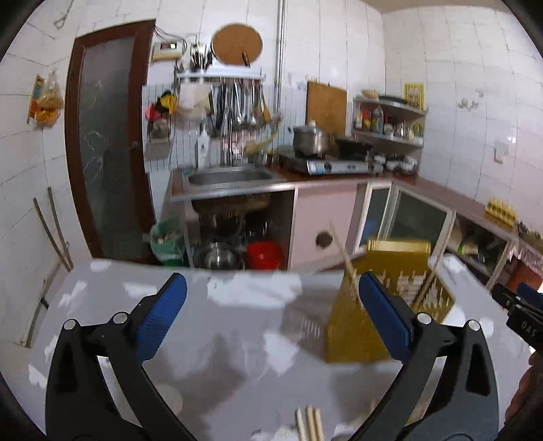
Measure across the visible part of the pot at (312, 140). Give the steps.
Actual size ≈ 23.2 cm
Edges: (292, 141), (329, 141)
Size in the image = 329 − 292 = 37 px
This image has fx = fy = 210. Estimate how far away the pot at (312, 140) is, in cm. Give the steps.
Depth = focal length × actual size ÷ size in the image = 210 × 23.2 ÷ 37 = 131.7 cm
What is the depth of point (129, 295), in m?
0.317
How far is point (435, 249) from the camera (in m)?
1.143
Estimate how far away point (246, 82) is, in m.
1.203
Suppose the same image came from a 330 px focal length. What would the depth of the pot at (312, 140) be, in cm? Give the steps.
Depth = focal length × actual size ÷ size in the image = 330 × 23.2 ÷ 37 = 206.9 cm
